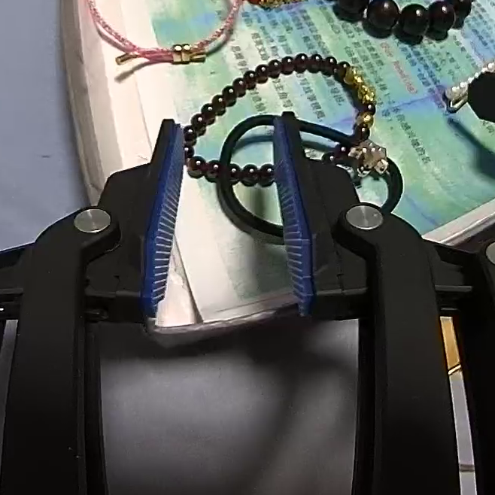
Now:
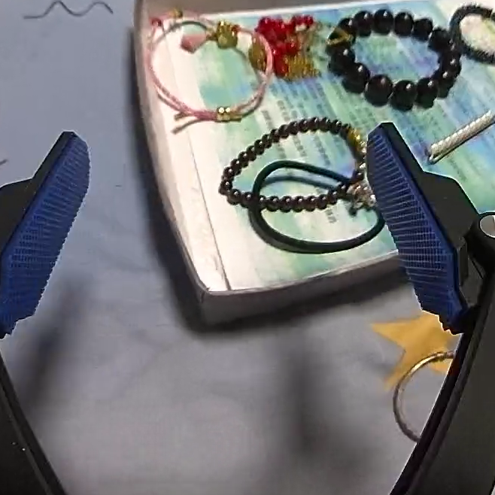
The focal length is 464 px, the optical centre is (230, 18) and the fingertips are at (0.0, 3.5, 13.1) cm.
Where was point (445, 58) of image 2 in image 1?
out of view
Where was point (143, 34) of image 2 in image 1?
out of view
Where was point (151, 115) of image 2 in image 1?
[84, 63]
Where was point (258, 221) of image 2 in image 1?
[228, 201]
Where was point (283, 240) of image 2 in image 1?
[262, 227]
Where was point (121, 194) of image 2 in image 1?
[48, 167]
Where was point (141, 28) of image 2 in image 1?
out of view
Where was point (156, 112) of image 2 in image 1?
[94, 57]
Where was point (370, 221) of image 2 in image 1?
[380, 194]
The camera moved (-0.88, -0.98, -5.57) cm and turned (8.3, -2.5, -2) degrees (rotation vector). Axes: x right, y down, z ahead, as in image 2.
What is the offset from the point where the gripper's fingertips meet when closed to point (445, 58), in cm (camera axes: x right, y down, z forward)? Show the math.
Match in image 1: out of view, so can't triangulate
Estimated depth ≈ 27.0 cm
Right of the camera ≈ 13.6 cm
Down from the camera ≈ 2.5 cm
Offset = (right, down, depth) - fingertips = (13.6, 2.5, 27.0) - (0.0, 3.5, 13.1) = (13.6, -1.0, 13.9) cm
Would the fingertips close on that exact spot? no
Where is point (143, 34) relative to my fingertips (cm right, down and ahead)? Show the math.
Match in image 1: out of view, so can't triangulate
Estimated depth ≈ 25.1 cm
Right of the camera = (x - centre x) * depth / focal length = (143 - 230) * 25.1 / 464 = -4.7 cm
Down from the camera = (y - centre y) * depth / focal length = (34 - 18) * 25.1 / 464 = 0.9 cm
Offset = (right, down, depth) - fingertips = (-4.7, 0.9, 25.1) - (0.0, 3.5, 13.1) = (-4.7, -2.6, 12.0) cm
Would the fingertips close on that exact spot? no
